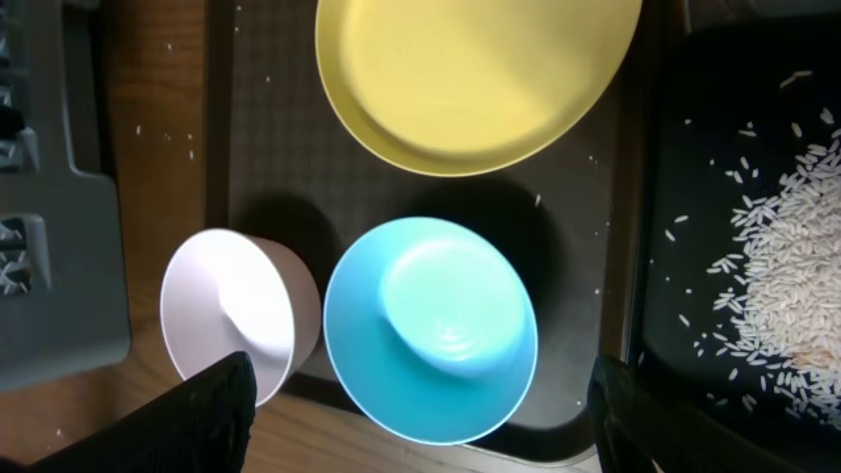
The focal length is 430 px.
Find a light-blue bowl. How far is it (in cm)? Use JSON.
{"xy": [430, 327], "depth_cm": 26.9}
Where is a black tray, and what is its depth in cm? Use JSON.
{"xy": [733, 61], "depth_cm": 20.5}
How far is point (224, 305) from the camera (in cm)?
33.6
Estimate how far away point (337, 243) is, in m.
0.296
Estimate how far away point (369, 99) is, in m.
0.278
